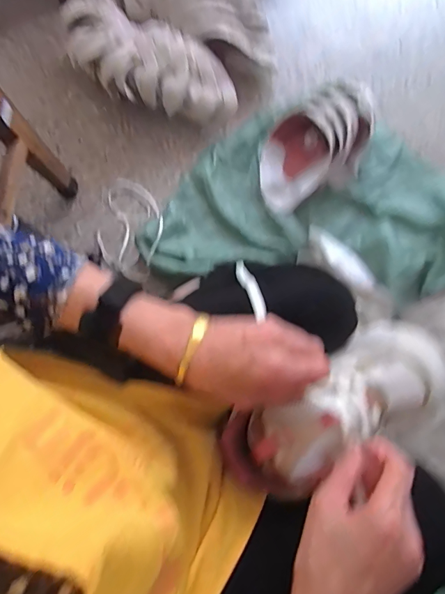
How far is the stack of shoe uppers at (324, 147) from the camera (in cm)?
91.4
